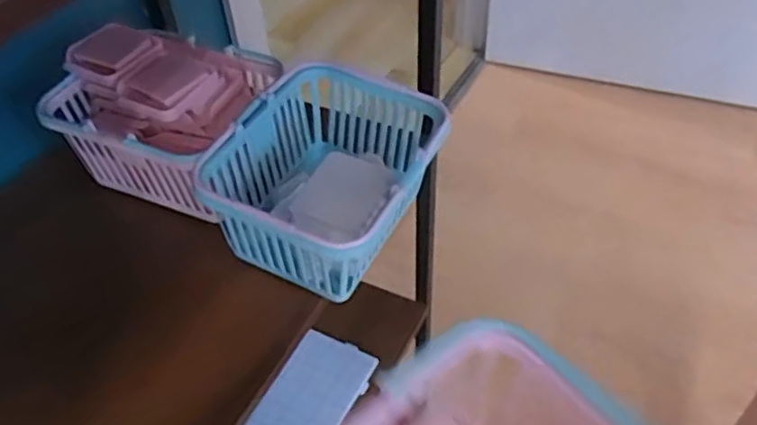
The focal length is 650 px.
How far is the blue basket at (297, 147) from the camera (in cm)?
46.2
